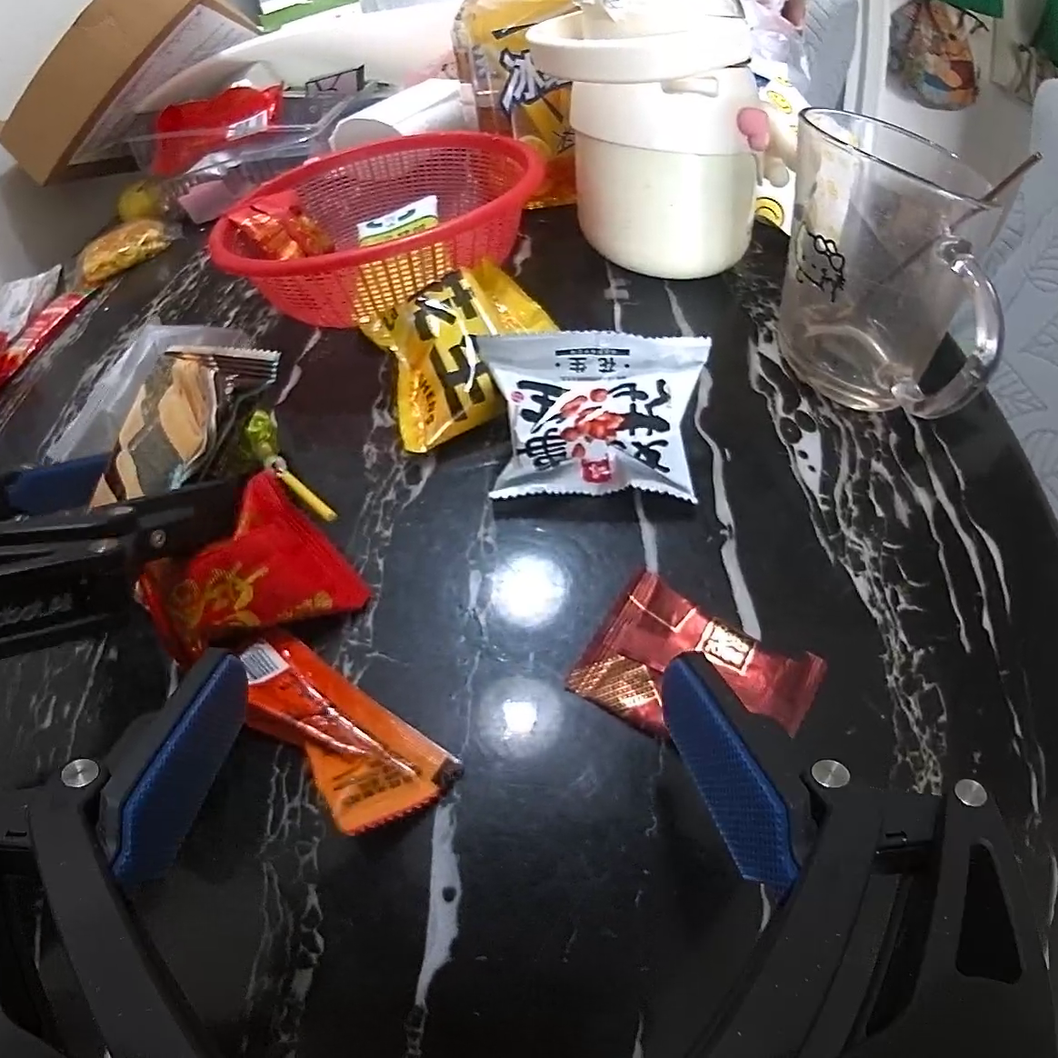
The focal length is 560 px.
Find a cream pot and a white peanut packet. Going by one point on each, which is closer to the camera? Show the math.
Cream pot: pixel (664, 148), depth ≈ 19.5 cm
White peanut packet: pixel (593, 421), depth ≈ 16.9 cm
Comparison: 16.9 < 19.5
Closer: white peanut packet
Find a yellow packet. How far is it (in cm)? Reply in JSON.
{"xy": [448, 350], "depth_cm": 20.3}
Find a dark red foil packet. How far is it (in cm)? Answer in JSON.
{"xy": [656, 621], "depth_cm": 14.6}
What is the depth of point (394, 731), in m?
0.14
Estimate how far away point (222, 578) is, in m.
0.15
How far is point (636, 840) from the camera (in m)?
0.12
